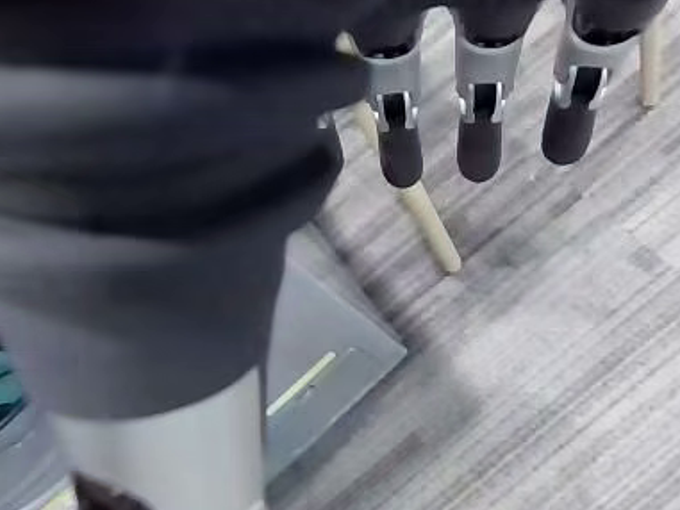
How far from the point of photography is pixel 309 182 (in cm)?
6.7

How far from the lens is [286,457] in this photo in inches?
26.80

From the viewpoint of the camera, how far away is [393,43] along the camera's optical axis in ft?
0.464

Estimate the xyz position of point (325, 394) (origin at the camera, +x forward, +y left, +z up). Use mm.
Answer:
(636, 15, -159)

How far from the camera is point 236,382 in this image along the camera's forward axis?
74mm

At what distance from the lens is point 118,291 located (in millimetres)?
62

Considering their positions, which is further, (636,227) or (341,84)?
(636,227)

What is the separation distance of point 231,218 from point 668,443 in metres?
0.640

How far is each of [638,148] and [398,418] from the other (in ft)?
1.532

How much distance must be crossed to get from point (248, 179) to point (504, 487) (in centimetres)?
62.8

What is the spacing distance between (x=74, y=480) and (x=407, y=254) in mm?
710

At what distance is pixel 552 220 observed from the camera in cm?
71.4

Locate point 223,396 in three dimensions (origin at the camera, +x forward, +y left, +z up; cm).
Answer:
(7.3, 1.5, -1.8)

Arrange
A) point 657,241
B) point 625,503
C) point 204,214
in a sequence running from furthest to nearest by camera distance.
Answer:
point 657,241, point 625,503, point 204,214

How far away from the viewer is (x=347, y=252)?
815 mm

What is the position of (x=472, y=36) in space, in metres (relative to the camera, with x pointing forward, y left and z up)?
(0.138, -0.033, 0.054)

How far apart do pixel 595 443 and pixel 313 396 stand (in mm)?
311

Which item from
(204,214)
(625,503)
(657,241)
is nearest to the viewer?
(204,214)

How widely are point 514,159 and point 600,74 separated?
675mm

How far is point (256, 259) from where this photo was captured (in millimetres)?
67

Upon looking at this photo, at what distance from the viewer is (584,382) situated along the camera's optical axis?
0.612 m

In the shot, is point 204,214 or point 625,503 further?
point 625,503

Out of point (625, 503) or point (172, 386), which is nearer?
point (172, 386)
